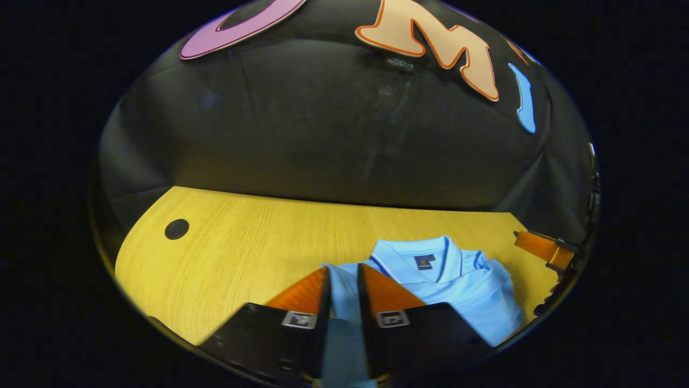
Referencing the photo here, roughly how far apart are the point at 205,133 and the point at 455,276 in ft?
1.49

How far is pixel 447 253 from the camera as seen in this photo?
224 millimetres

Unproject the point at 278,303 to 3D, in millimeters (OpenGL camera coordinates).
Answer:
(-38, -70, -75)

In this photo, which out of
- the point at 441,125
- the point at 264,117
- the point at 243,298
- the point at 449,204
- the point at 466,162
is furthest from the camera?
the point at 449,204

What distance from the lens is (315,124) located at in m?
0.22

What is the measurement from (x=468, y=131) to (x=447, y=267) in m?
0.27

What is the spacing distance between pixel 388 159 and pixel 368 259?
0.18m

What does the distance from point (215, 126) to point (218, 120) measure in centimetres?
1.2

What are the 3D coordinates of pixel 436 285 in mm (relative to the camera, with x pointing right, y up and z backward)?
(122, -133, -173)

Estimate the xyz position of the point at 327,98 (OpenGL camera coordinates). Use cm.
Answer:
(-2.3, 15.0, -19.8)

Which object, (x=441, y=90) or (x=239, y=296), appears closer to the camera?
(x=239, y=296)

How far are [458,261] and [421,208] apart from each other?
165 millimetres

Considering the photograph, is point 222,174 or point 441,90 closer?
point 441,90

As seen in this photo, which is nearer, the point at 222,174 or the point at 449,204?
the point at 222,174

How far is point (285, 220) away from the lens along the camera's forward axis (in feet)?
0.83

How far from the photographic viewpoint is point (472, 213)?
36.9 centimetres

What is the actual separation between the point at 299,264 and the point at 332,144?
192 mm

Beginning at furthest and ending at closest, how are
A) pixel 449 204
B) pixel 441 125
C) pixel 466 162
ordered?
pixel 449 204
pixel 466 162
pixel 441 125

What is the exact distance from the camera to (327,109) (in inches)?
8.20

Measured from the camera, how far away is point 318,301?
0.276ft

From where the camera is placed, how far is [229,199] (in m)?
0.27

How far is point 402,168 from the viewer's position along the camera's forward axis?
0.28 metres

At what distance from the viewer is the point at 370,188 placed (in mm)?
299
